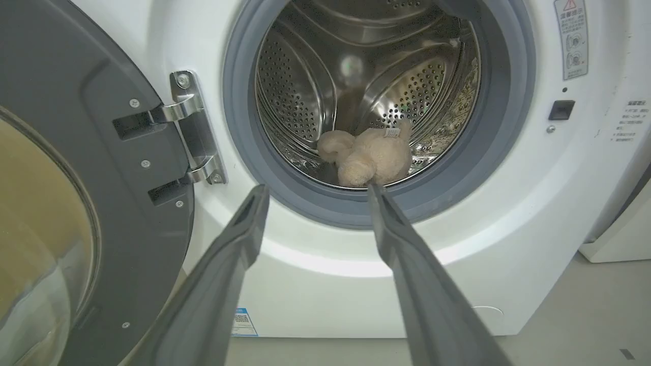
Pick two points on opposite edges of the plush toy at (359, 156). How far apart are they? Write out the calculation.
Physical size ≈ 13.3 cm
Opposite edges: (327, 161), (409, 150)
Size in the image = √((409 − 327)² + (161 − 150)²) = 83 px
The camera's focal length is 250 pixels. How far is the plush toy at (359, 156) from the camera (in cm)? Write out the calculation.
Depth = focal length × physical size / size in the image = 250 × 13.3 / 83 = 40.1 cm
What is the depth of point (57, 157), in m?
0.193
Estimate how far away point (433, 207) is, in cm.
33.7
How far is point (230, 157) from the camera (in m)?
0.318
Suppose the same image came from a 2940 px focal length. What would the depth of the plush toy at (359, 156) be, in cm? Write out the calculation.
Depth = focal length × physical size / size in the image = 2940 × 13.3 / 83 = 471.1 cm
